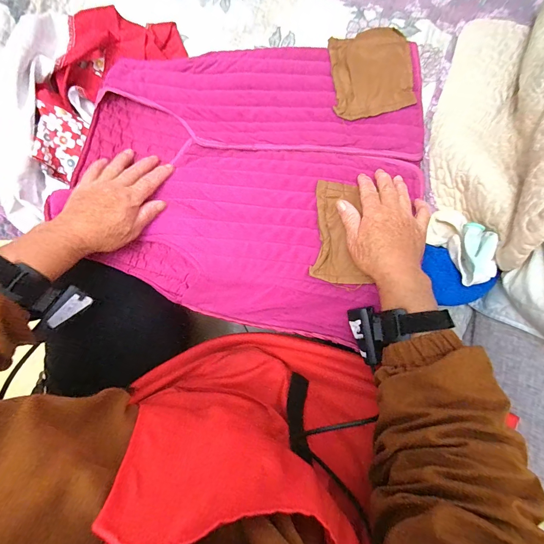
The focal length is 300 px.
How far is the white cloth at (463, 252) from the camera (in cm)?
38.2
